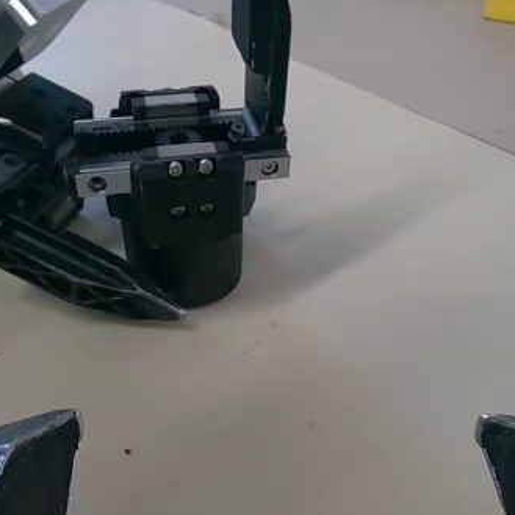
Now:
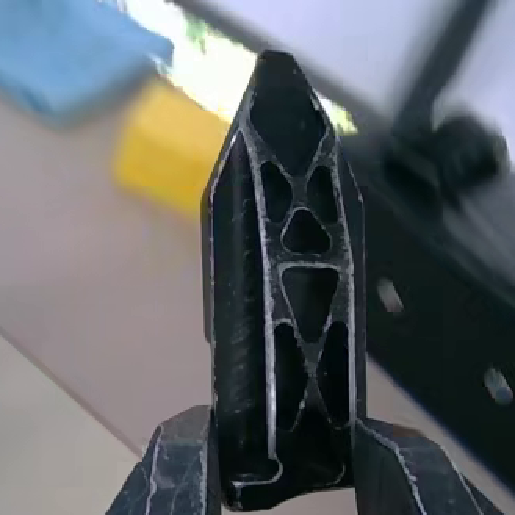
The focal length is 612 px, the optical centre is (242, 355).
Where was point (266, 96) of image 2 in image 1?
moved
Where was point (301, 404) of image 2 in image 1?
moved
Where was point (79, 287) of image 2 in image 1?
[514, 85]
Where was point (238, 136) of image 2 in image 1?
moved
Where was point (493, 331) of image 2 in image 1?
out of view
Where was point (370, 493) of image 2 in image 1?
on the gripper
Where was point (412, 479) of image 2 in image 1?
on the gripper
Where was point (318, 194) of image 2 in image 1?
moved
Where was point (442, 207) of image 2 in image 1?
out of view
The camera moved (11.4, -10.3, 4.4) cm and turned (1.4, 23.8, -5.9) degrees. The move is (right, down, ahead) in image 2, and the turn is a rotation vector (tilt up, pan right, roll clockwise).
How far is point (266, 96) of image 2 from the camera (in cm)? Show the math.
Same point in image 1: it moved, so can't triangulate
Depth ≈ 9.9 cm
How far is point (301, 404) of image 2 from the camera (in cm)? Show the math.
Same point in image 1: it moved, so can't triangulate
Depth ≈ 9.4 cm
